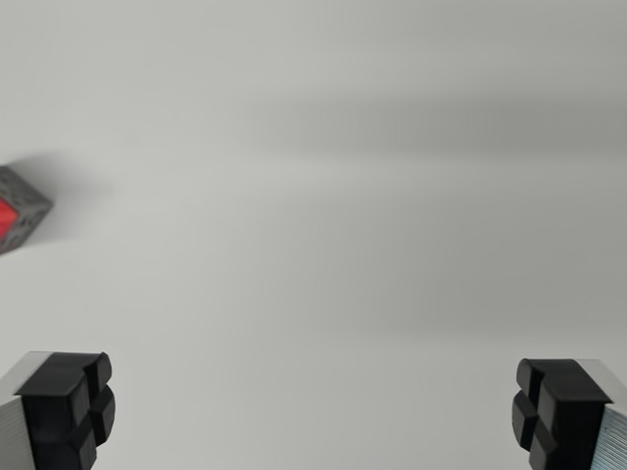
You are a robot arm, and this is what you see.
pixel of the bench:
(x=326, y=244)
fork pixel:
fork not found
